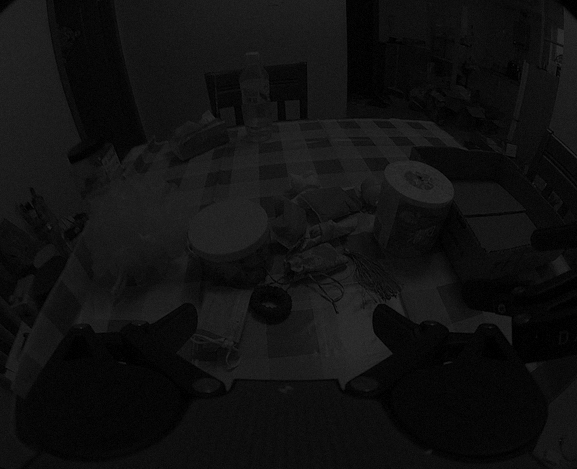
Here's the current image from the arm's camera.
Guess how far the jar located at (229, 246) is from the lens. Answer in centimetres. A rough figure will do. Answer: Roughly 28 cm.
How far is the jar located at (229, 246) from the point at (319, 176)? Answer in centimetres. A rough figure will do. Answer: The distance is about 27 cm.
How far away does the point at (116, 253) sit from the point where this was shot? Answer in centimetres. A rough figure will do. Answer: About 27 cm.
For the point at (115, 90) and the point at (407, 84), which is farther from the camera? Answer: The point at (407, 84) lies farther out.
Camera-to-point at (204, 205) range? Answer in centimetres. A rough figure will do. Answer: The camera is 45 cm from the point at (204, 205).
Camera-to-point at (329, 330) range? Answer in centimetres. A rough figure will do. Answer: About 28 cm from the camera.
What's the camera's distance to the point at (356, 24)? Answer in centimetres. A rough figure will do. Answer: About 273 cm.
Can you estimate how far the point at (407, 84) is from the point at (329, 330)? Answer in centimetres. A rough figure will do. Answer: Estimated: 391 cm.
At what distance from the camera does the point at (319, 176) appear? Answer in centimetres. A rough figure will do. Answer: Around 48 cm.
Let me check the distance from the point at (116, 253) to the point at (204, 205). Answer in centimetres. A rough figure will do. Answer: Around 20 cm.
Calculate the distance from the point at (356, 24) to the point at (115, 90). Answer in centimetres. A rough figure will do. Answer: Just about 319 cm.
